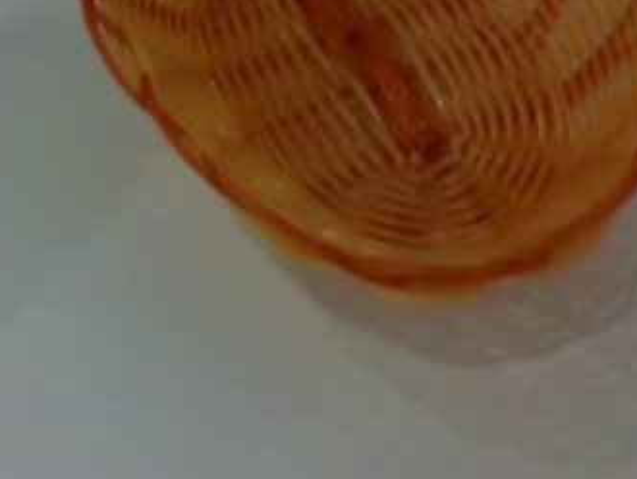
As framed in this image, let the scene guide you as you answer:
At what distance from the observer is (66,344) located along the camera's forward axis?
1.007ft

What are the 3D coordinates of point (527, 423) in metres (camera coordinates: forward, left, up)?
(0.287, -0.050, -0.044)

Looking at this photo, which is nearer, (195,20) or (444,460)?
(444,460)

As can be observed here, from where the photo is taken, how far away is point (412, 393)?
29.3cm

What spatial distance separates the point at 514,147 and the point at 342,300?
0.060 meters

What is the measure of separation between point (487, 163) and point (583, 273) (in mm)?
38

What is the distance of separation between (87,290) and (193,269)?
0.030 meters

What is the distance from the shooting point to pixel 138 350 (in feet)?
0.999

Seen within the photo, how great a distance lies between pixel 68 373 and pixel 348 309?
75 mm

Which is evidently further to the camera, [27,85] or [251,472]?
[27,85]

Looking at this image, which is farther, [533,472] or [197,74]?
[197,74]

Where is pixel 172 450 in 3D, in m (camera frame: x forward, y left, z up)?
(0.288, 0.036, -0.052)

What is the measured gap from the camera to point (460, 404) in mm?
290

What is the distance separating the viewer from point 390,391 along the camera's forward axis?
293mm

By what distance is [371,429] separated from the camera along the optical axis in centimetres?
28.8

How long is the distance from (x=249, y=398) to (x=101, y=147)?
0.319 feet

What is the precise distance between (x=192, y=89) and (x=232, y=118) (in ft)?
0.050

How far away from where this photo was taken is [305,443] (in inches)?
11.30

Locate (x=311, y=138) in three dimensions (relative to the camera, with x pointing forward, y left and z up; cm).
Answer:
(31.2, 0.2, 2.7)

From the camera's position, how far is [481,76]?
12.60 inches

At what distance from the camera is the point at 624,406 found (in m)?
0.288
